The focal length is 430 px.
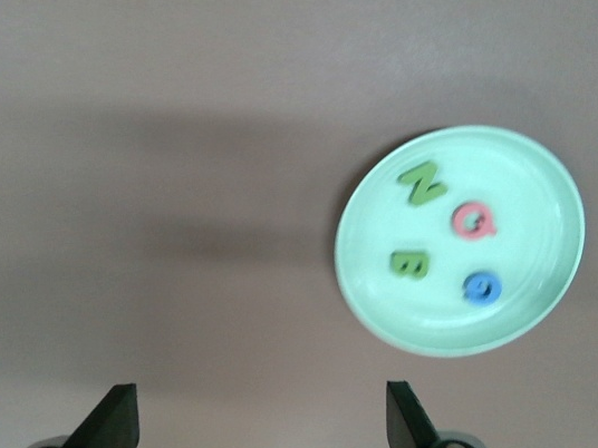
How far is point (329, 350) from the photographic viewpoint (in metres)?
0.411

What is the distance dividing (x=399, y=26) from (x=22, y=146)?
1.063ft

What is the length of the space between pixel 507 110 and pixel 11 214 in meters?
0.432

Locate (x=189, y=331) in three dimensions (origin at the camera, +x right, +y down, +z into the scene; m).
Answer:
(-0.105, 0.103, 0.409)

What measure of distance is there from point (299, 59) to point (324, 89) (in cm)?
3.0

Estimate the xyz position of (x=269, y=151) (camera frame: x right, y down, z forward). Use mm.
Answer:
(-24, -60, 358)

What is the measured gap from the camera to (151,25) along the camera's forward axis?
332mm

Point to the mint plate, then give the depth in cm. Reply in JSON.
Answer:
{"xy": [461, 241], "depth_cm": 37.2}

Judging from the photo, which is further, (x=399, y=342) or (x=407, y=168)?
(x=399, y=342)

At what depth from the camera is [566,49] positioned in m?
0.329

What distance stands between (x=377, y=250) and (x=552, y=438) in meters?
0.276

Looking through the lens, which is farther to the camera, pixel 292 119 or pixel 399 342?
pixel 399 342

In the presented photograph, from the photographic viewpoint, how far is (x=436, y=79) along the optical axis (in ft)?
1.109

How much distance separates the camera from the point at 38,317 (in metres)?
0.410

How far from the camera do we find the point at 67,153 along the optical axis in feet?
1.191

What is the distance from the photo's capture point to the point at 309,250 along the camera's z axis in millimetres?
382

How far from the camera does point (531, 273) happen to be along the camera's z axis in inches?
14.77

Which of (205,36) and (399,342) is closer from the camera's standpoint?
(205,36)
